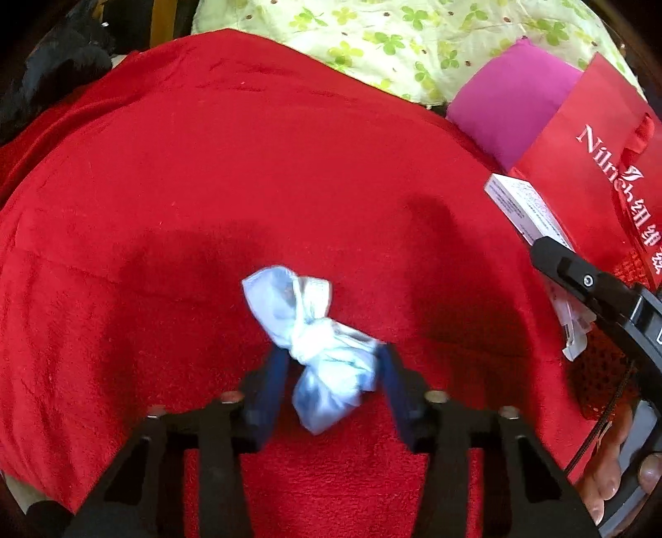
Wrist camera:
knotted white tissue wad in frame = Yes.
pixel of the red blanket = (248, 186)
pixel (212, 347) distance from lens = 4.6 inches.
which farther pixel (496, 282) vs pixel (531, 191) = Pixel (496, 282).
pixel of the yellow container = Yellow container not found.
